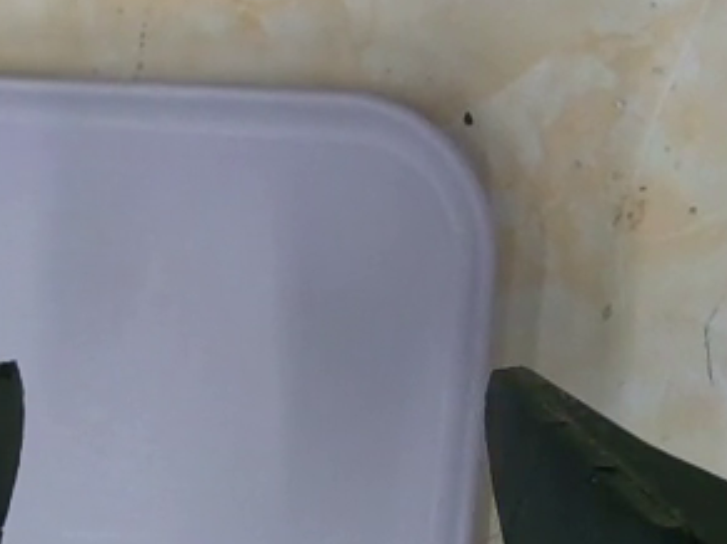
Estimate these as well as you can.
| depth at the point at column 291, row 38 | 23 cm |
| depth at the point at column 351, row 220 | 22 cm |
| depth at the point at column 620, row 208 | 21 cm |
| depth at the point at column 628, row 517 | 10 cm |
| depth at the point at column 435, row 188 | 22 cm |
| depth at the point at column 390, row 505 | 22 cm |
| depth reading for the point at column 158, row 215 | 23 cm |
